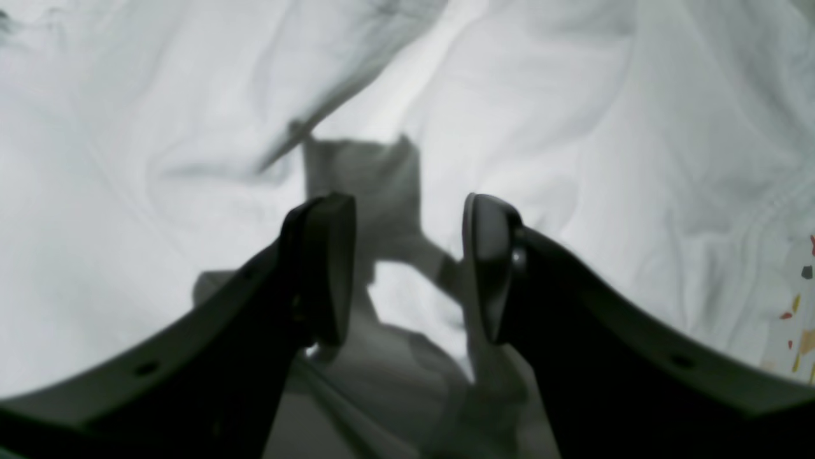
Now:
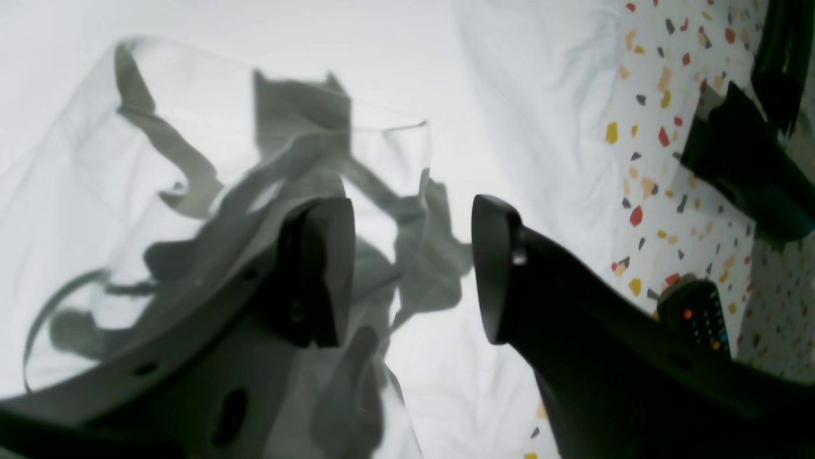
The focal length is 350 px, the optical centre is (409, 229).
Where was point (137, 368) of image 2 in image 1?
on the gripper
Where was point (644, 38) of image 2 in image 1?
out of view
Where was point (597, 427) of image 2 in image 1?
on the gripper
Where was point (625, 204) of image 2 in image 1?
out of view
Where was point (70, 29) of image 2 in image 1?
out of view
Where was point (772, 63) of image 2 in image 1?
out of view
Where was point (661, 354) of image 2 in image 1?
on the gripper
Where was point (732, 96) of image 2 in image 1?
out of view
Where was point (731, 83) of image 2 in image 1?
out of view
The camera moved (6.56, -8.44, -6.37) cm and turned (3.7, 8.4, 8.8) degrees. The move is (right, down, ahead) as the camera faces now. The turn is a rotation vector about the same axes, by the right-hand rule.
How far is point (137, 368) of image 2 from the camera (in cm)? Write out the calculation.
Same point in image 1: it moves with the camera, so can't triangulate
Depth by eye ≈ 5.4 cm
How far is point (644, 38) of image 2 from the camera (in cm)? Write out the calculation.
Same point in image 1: out of view, so can't triangulate
Depth by eye ≈ 23.0 cm
